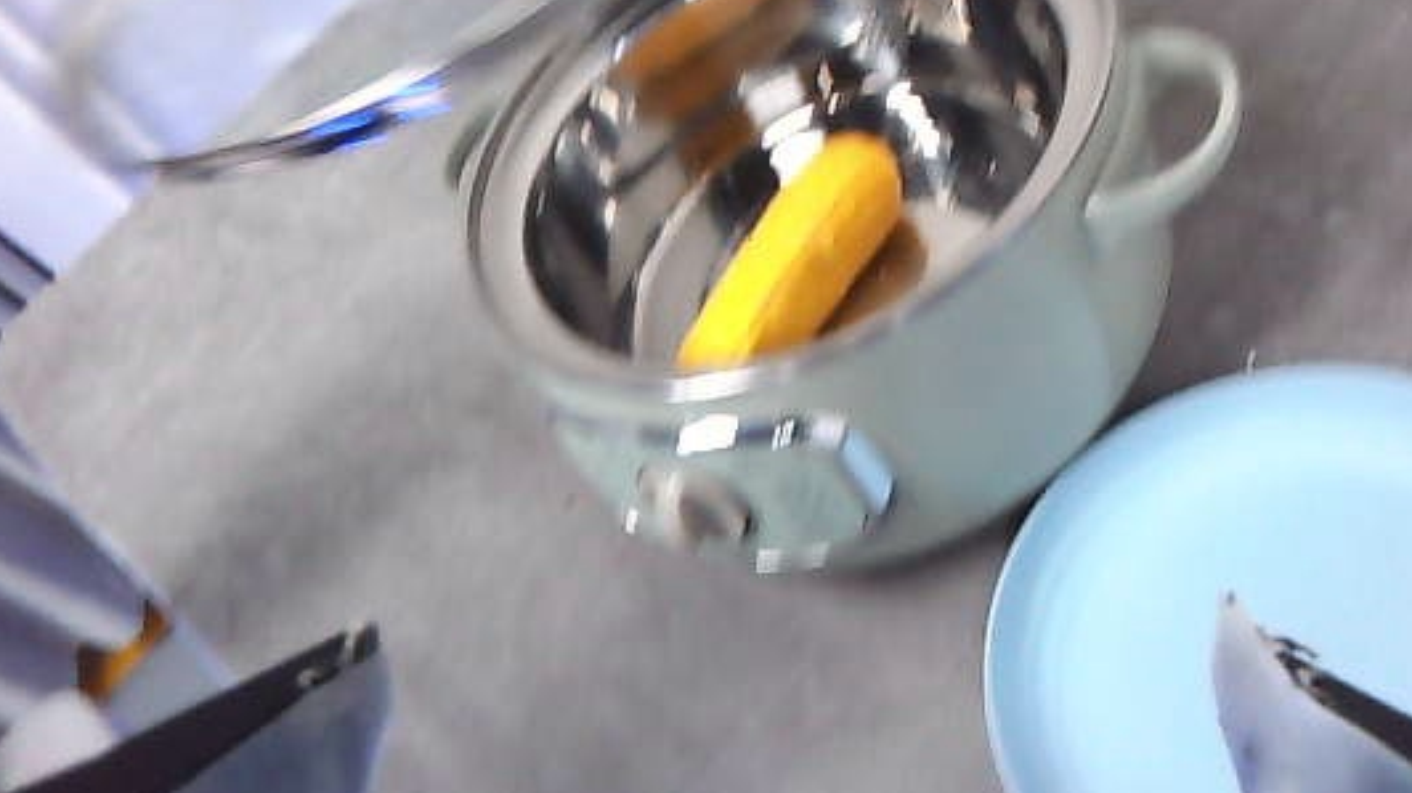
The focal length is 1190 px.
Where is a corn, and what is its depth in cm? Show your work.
Position in the image: (786, 277)
Opposite edges: (752, 232), (842, 297)
Size in the image = sqrt((842 - 752)^2 + (297 - 232)^2) = 111 px
Actual size ≈ 4.2 cm
Distance from the camera = focal length * actual size / size in the image = 1190 * 4.2 / 111 = 45.0 cm
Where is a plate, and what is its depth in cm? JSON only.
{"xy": [1402, 523], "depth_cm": 39.1}
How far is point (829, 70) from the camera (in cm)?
49.6
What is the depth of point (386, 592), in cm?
53.8
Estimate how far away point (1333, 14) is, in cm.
53.2
